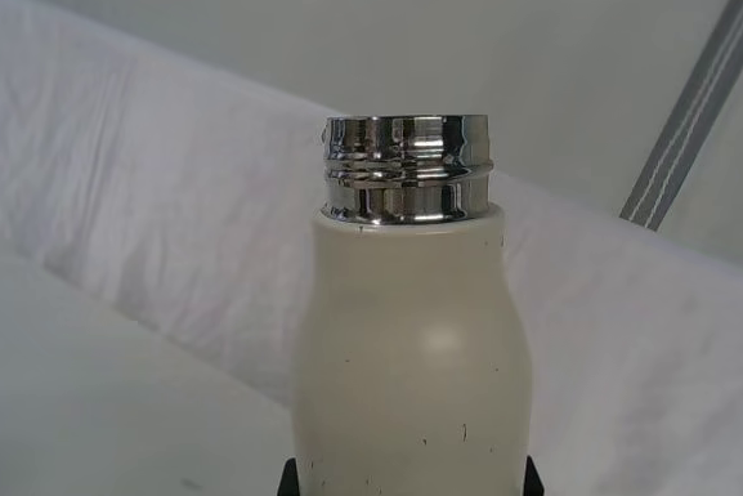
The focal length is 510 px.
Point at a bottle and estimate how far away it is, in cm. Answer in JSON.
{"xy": [412, 412], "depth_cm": 11.5}
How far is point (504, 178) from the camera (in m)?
0.499
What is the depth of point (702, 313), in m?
0.459
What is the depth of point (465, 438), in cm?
11.9
